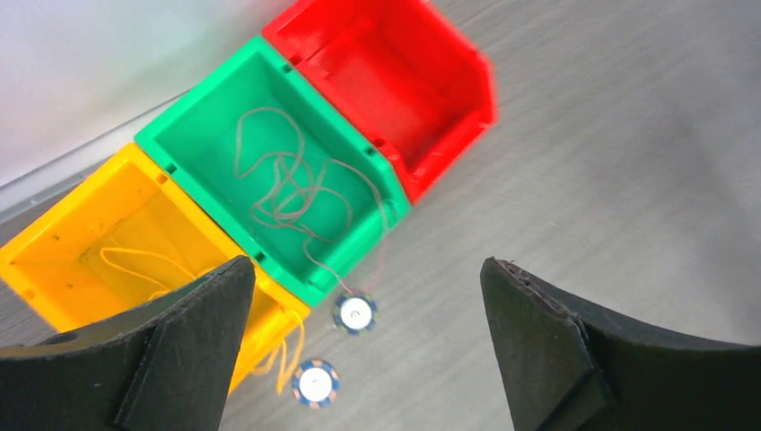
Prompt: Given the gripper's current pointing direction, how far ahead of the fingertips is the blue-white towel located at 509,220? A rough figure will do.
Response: I can't see the blue-white towel here.

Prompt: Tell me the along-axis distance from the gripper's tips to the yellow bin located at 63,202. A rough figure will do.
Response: About 94 mm, forward only.

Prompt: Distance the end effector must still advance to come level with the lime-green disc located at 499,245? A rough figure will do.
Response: I don't see the lime-green disc anywhere in the frame.

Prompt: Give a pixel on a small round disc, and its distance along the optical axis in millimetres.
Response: 356,312, 356 mm

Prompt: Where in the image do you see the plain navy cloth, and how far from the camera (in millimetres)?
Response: This image doesn't seem to have a plain navy cloth in it.

